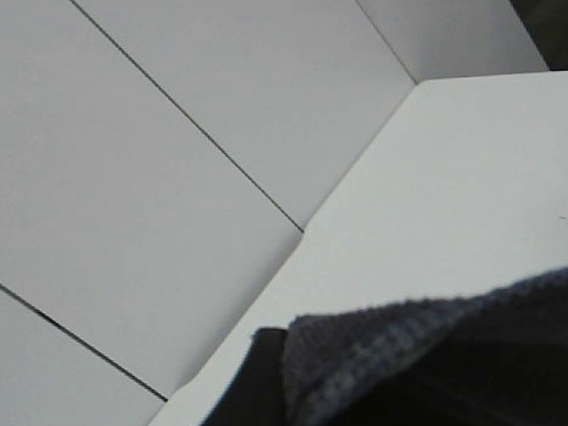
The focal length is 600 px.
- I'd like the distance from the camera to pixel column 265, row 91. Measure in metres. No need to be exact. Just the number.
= 1.10
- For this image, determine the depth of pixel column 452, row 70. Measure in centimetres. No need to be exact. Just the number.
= 134
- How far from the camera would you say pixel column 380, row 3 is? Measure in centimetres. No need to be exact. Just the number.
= 121
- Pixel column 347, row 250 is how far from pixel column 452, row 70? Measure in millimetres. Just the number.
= 545
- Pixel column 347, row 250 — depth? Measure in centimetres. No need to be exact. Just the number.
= 106
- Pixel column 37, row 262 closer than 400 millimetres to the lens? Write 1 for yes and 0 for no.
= 0
